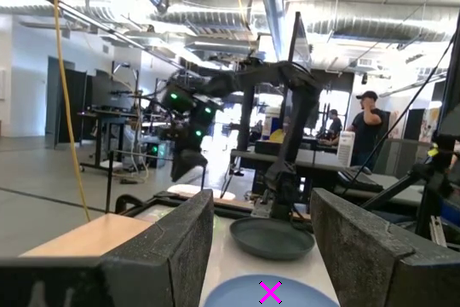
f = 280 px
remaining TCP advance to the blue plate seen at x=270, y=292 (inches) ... 9.3
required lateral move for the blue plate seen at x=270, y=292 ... right
